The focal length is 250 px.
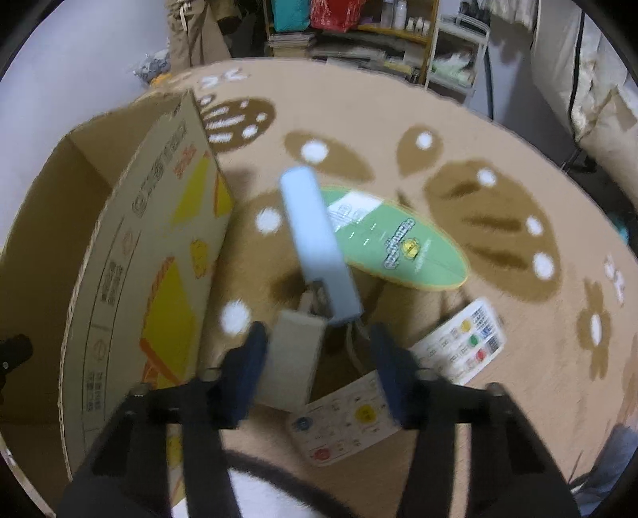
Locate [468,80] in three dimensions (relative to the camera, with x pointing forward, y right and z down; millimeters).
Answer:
(575, 552, -676)

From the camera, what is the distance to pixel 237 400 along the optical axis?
6.8 centimetres

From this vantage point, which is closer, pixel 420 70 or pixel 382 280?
pixel 382 280

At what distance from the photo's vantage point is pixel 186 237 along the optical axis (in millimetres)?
121

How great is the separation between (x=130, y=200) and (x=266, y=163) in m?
0.149

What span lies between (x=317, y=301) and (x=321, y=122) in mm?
195

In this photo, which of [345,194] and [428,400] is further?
[345,194]

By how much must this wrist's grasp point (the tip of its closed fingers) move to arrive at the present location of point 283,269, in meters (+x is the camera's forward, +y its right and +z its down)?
(0.037, -0.024, -0.034)

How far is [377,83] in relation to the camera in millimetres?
284

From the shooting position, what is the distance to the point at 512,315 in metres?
0.143

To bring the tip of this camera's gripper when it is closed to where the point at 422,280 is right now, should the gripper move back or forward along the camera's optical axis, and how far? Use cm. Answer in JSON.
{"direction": "forward", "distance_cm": 2.8}

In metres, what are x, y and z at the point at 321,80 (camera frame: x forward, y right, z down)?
(0.283, 0.005, -0.268)

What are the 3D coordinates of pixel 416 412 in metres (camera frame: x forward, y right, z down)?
(0.062, 0.031, 0.046)

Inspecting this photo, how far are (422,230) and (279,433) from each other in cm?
16.8

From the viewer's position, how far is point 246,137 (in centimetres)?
21.9

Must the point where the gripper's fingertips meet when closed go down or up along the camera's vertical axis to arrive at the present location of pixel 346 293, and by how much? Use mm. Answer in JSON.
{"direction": "up", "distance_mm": 21}

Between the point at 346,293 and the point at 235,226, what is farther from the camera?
the point at 235,226

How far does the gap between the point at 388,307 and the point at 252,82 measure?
1.175ft

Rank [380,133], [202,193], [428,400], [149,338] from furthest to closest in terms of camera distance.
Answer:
[380,133] → [202,193] → [149,338] → [428,400]

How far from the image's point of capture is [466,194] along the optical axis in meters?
0.189

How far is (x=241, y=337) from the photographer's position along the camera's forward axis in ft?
0.491

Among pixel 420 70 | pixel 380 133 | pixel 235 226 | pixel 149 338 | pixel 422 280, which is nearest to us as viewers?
pixel 149 338

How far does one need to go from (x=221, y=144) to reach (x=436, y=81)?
895 mm

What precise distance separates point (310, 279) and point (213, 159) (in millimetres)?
99

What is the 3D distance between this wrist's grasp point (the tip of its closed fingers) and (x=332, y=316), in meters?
0.012

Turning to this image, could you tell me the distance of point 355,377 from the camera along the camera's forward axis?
138 millimetres

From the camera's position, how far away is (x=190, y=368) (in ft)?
0.429
